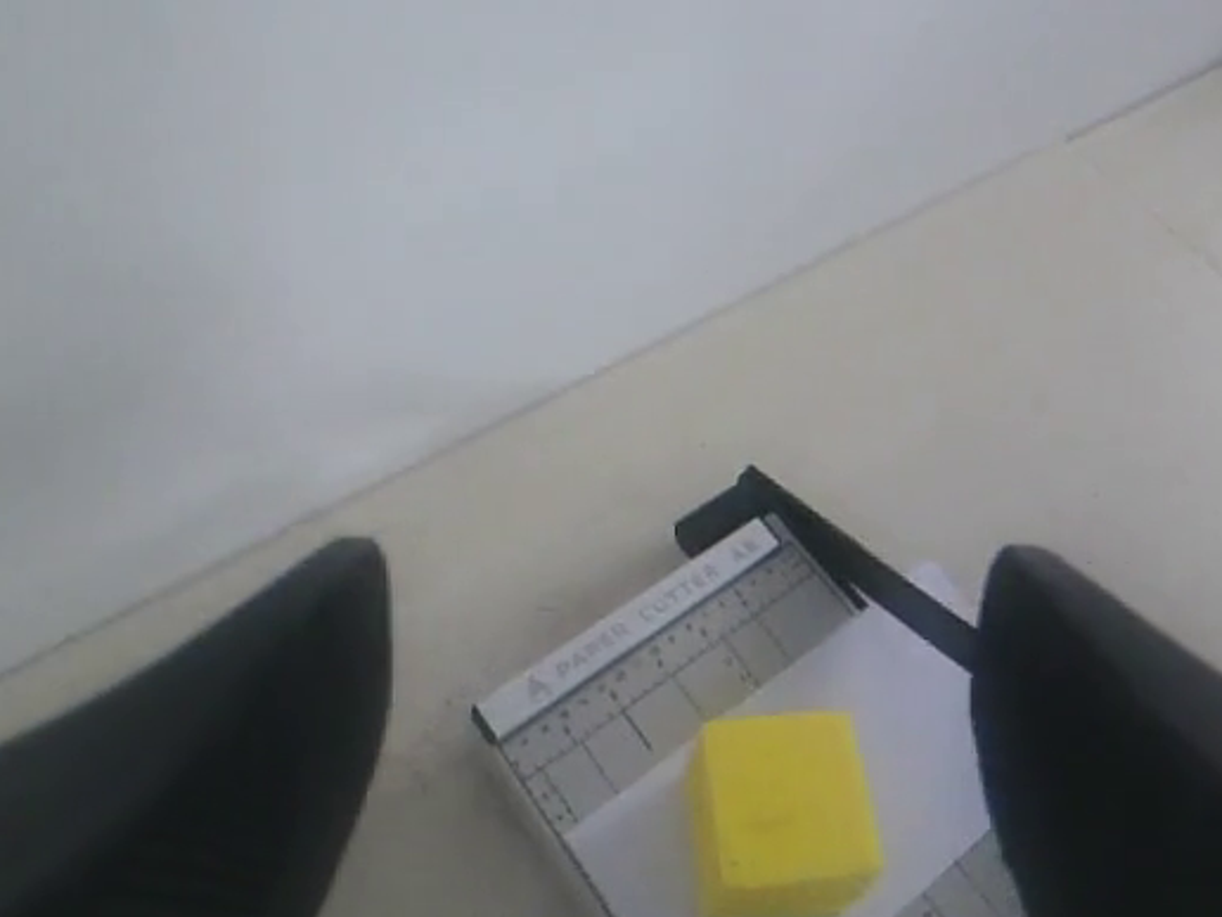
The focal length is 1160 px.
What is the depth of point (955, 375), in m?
0.707
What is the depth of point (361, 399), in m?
0.547
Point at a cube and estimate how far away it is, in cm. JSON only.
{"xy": [780, 797], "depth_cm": 44.3}
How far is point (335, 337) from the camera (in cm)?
50.1
